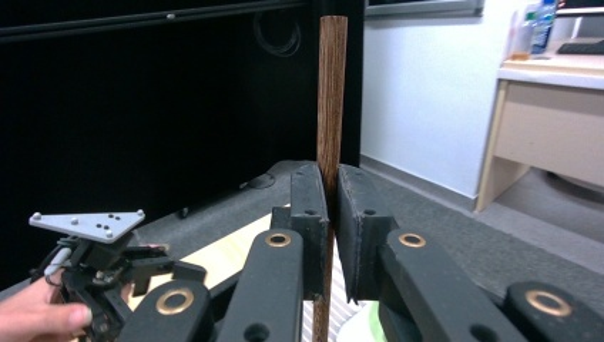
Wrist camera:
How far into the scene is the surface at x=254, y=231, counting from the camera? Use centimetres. I'd estimate 68.2 centimetres.
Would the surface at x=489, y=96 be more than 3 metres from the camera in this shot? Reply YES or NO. NO.
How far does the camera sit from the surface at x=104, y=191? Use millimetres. 1334 millimetres, roughly.
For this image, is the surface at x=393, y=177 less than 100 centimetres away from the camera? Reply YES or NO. NO.
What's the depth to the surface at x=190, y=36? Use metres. Around 1.289 metres.
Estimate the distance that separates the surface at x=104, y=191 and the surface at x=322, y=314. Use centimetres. approx 149.3 centimetres
